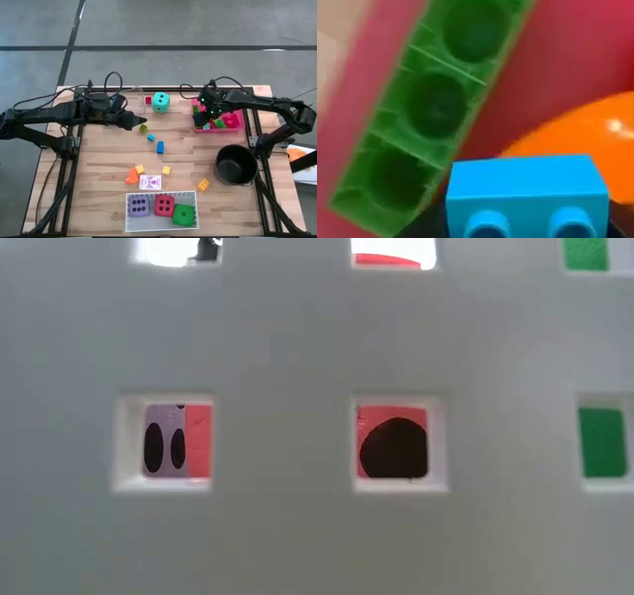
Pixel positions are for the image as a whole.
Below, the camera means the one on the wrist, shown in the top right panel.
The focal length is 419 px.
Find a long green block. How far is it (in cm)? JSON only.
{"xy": [453, 84], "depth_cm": 15.0}
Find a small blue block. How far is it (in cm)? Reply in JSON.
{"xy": [526, 237], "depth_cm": 8.5}
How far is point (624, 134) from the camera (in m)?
0.142
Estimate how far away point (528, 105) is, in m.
0.177
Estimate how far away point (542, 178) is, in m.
0.088
